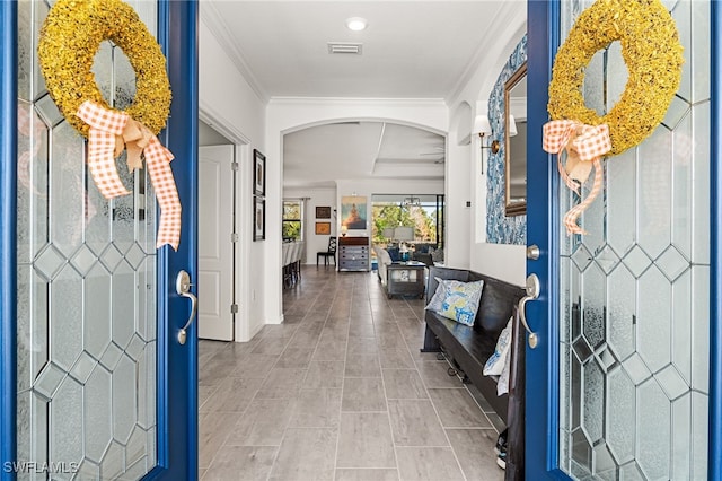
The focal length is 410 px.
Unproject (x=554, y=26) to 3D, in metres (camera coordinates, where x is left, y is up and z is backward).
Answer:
(-0.56, 0.62, -1.18)

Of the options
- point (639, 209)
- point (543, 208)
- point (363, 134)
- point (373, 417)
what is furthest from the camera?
point (363, 134)

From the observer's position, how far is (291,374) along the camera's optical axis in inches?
132

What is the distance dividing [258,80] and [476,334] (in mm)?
3425

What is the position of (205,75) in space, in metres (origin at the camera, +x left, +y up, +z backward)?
(1.22, 1.30, -3.20)

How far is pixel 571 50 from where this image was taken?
1047 mm

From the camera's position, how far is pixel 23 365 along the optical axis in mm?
806

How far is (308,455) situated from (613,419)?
1560 mm

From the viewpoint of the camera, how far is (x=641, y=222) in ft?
3.15

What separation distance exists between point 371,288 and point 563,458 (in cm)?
749

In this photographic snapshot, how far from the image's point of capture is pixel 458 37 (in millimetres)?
3455

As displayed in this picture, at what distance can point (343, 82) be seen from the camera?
14.8 feet

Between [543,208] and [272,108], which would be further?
[272,108]

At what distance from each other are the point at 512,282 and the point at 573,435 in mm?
2056

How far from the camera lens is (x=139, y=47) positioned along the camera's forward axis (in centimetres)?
102

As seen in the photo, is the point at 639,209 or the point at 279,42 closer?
the point at 639,209

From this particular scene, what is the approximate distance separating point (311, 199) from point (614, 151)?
532 inches

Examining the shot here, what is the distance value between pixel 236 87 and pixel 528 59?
128 inches

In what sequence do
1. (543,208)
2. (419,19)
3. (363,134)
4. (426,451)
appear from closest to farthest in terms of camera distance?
1. (543,208)
2. (426,451)
3. (419,19)
4. (363,134)

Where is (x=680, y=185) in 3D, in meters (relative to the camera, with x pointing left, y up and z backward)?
(-0.67, 0.11, -0.85)

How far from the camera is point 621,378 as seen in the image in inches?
40.2

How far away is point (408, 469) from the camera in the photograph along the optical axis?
1.99 meters

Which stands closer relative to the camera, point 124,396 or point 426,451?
point 124,396
